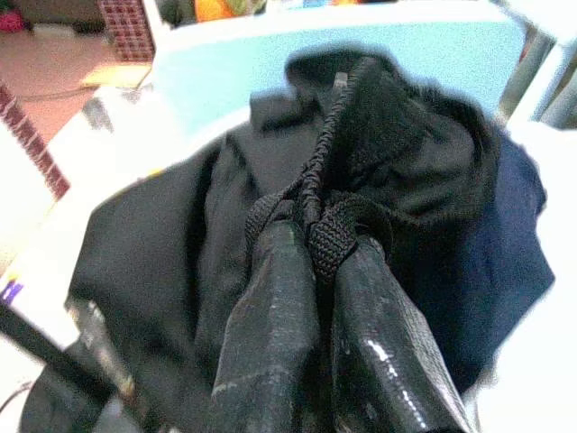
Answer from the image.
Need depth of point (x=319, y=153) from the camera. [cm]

9.1 cm

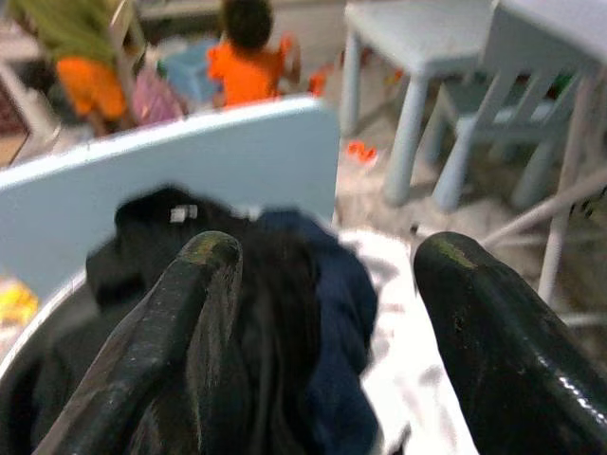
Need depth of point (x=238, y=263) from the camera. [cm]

10.7 cm

